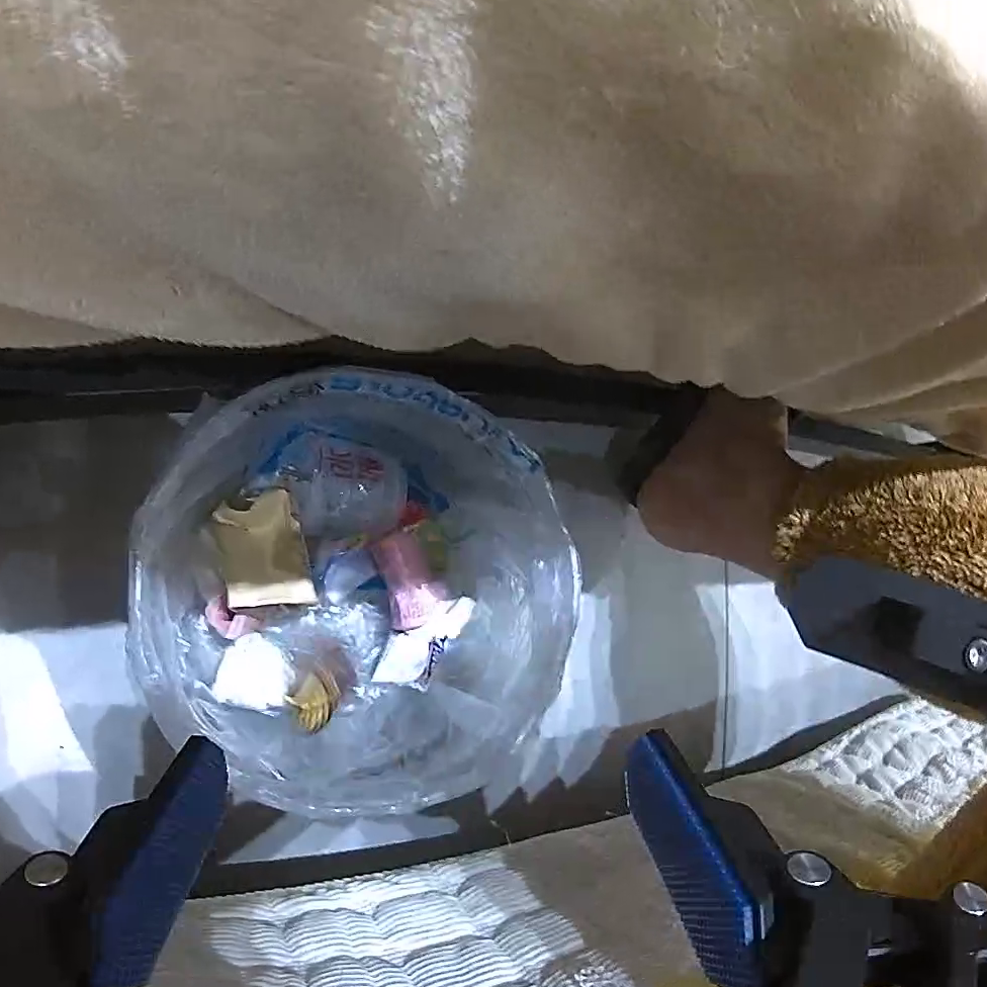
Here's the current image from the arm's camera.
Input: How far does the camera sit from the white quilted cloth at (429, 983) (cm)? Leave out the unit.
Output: 25.8
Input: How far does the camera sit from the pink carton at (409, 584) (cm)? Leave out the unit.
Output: 44.5
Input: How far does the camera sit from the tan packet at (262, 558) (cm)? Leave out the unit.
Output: 37.4
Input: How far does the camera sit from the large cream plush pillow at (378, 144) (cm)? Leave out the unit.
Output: 7.1
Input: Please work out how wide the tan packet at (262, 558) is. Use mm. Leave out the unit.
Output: 58
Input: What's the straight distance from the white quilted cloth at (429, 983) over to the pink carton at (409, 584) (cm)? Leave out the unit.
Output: 26.9
